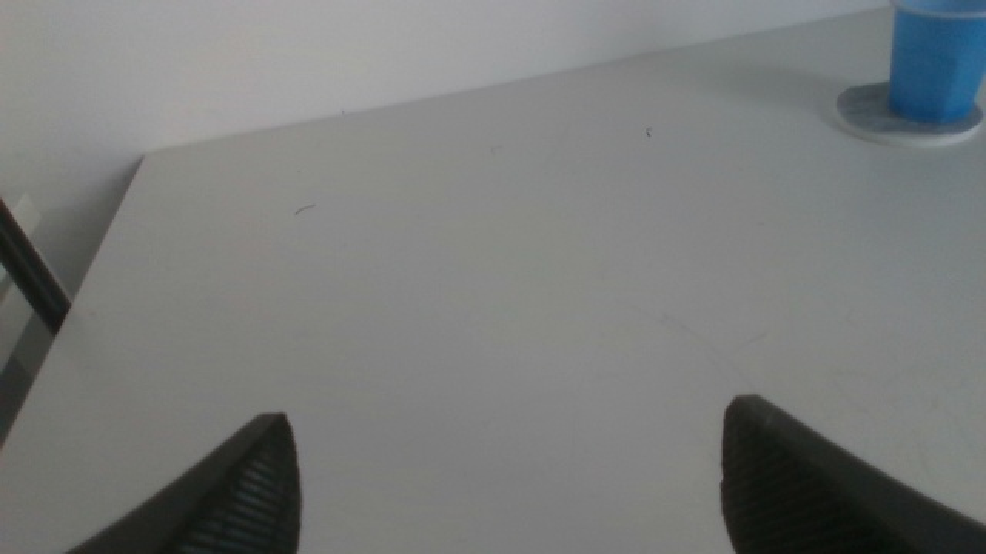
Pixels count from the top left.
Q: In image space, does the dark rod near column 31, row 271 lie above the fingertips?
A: Yep.
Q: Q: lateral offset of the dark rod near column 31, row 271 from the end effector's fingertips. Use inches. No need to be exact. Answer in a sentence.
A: The side offset from the fingertips to the dark rod near column 31, row 271 works out to 11 in to the left.
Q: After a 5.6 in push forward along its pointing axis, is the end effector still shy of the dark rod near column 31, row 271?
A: Yep.
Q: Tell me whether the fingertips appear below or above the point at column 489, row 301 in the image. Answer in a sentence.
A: In the image, the fingertips are below the point at column 489, row 301.
